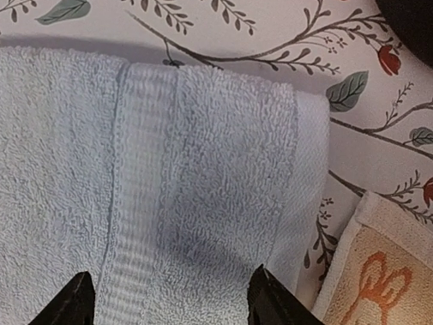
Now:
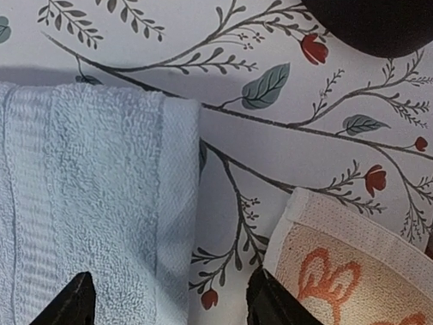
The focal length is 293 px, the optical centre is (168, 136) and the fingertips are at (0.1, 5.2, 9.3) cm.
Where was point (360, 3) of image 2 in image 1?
out of view
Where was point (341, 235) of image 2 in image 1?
[401, 241]
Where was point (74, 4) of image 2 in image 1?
out of view
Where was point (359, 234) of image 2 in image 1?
[416, 241]
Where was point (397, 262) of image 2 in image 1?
out of view
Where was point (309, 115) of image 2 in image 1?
[382, 123]
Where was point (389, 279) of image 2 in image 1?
out of view
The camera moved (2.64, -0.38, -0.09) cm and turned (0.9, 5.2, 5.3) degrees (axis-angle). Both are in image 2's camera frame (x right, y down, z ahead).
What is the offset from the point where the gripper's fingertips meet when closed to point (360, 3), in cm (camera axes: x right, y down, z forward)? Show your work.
Match in image 1: out of view, so can't triangulate
Depth by eye ≈ 9.8 cm
Right of the camera ≈ 8.3 cm
Down from the camera ≈ -5.7 cm
From the fingertips = (right, down, depth) - fingertips = (8.3, -5.7, 9.8) - (0.1, 5.2, 9.3) = (8.2, -10.9, 0.5) cm
Would the fingertips close on that exact spot? no
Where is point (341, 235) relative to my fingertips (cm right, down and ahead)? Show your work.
Match in image 1: (401, 241)
Lens distortion: too large to triangulate
Depth by eye ≈ 11.4 cm
Right of the camera ≈ 8.1 cm
Down from the camera ≈ 4.6 cm
From the fingertips = (right, down, depth) - fingertips = (8.1, 4.6, 11.4) - (0.1, 5.2, 9.3) = (8.0, -0.6, 2.1) cm
Would the fingertips close on that exact spot? no
